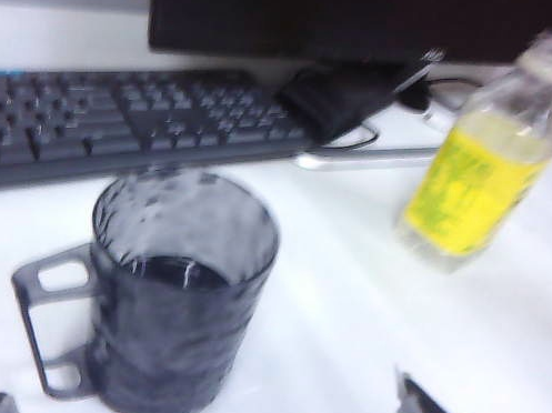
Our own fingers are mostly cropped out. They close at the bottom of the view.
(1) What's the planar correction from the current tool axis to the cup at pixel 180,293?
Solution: left 1.7 cm; down 3.6 cm
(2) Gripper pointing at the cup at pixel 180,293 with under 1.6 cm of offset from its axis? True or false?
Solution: false
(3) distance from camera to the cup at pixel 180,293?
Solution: 17.7 cm
